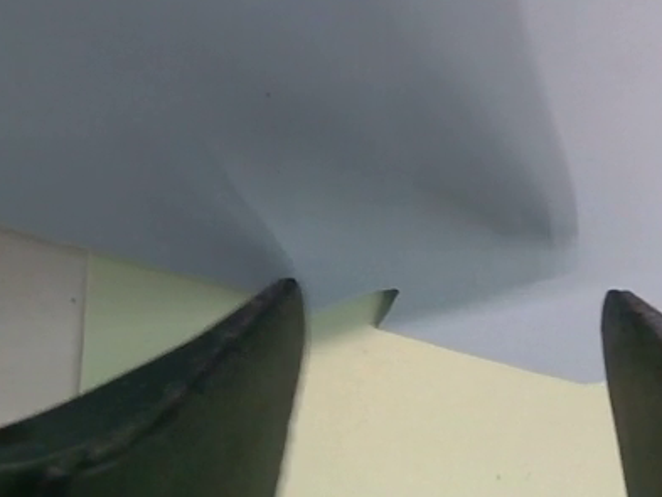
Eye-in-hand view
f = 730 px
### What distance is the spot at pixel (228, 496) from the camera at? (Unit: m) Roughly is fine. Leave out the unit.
0.11

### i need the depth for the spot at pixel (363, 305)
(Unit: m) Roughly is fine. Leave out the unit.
0.16

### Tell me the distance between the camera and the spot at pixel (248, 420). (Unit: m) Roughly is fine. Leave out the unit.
0.12

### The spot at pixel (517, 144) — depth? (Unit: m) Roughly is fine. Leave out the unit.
0.16

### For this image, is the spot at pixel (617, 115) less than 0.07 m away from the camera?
No.

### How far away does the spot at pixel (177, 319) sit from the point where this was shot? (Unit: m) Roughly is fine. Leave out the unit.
0.16

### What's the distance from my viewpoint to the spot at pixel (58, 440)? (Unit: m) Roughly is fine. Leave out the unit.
0.08

